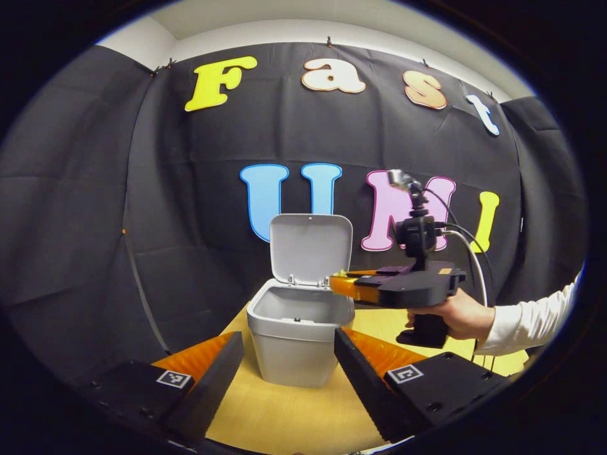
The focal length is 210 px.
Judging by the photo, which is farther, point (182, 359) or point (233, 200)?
point (233, 200)

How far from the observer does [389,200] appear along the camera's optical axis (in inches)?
24.99

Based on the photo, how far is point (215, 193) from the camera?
65.5cm

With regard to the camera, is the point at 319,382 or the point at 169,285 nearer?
the point at 319,382

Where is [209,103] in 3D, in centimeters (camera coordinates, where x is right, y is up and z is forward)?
(-34.2, 54.6, 57.4)

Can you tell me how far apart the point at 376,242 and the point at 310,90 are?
0.666 meters

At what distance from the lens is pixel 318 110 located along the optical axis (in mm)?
589

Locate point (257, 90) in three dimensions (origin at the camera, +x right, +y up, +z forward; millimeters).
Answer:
(-156, 581, 576)

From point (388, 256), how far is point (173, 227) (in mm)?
816

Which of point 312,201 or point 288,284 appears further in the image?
point 312,201

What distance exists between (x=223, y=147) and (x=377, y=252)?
2.265 feet

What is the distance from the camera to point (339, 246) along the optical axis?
0.468m

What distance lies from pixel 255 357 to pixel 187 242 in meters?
0.541

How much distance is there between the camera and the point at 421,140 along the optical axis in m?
0.586

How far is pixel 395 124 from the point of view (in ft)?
1.909

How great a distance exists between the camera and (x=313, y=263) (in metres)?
0.488

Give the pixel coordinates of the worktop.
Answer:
(286, 417)

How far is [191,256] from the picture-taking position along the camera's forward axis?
0.715m
